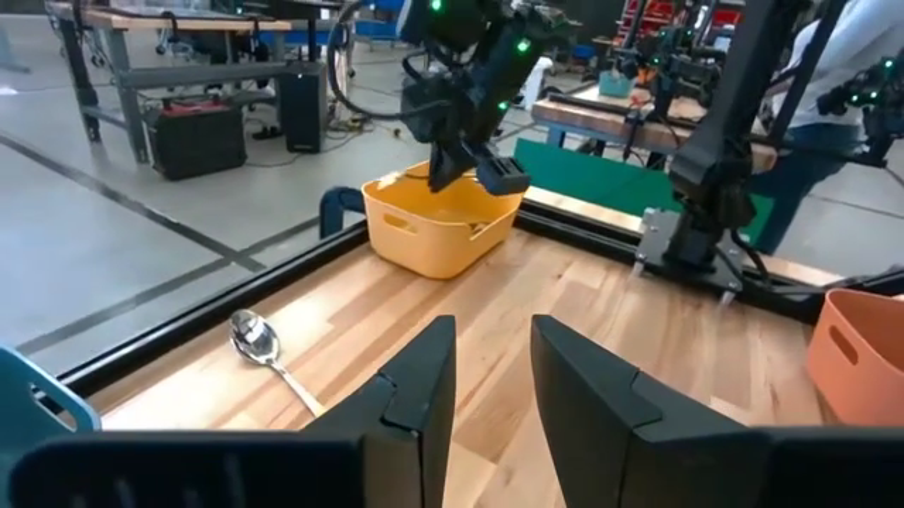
Still short of the spoon after the jaws advance 10 cm straight ahead? Return a boolean. True
Please report the left/right offset of the spoon from the gripper. Answer in a sentence. With respect to the gripper tips, the lateral displacement of the spoon is 18.1 cm to the left.
